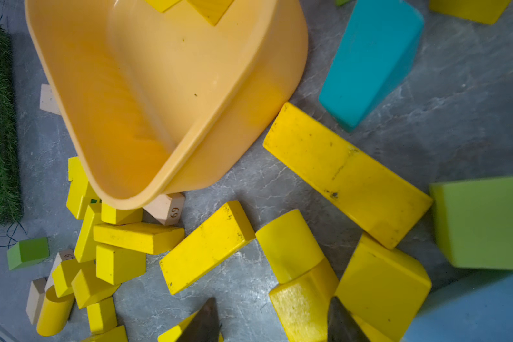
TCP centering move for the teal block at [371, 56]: right: 4.4 cm, up: 9.3 cm
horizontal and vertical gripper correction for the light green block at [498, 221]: right: 8.0 cm, up: 4.4 cm
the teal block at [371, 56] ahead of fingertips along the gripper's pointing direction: 4.9 cm
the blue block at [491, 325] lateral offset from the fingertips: right: 9.0 cm
